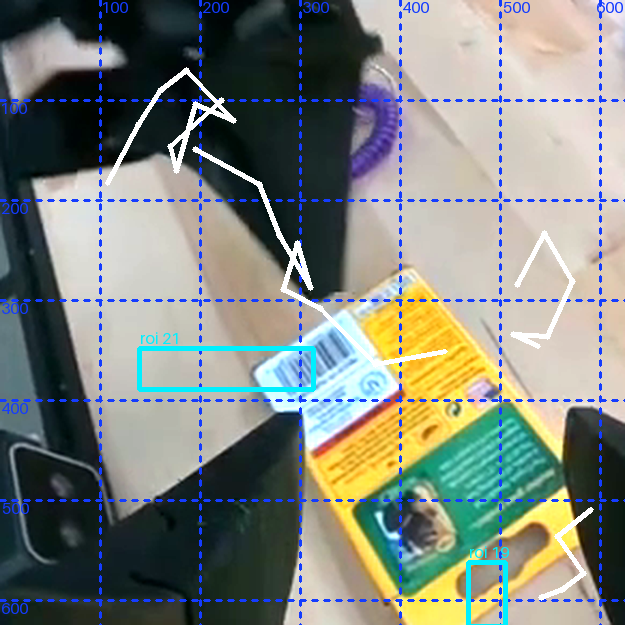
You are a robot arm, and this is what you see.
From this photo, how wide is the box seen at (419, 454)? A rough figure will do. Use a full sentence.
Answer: To fit around the box seen at (419, 454), the fingers should spread 71 mm.
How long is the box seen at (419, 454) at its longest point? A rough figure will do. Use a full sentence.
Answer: From one end to the other, the box seen at (419, 454) is roughly 112 mm.
